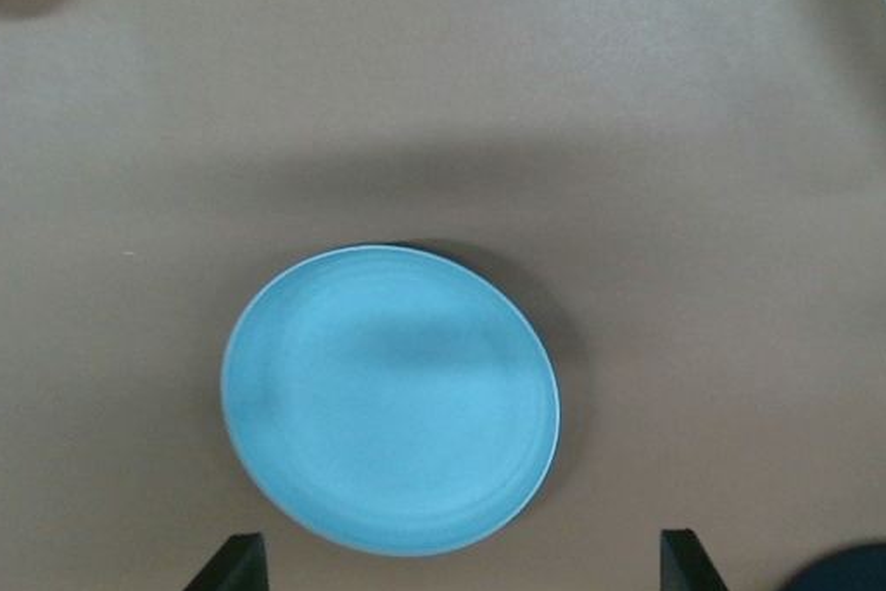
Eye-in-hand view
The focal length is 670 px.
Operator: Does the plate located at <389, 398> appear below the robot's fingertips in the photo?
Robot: no
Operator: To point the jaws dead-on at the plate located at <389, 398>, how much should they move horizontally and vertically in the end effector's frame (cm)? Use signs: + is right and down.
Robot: (-6.2, 3.2)
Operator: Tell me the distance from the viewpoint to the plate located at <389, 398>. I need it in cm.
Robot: 41.5
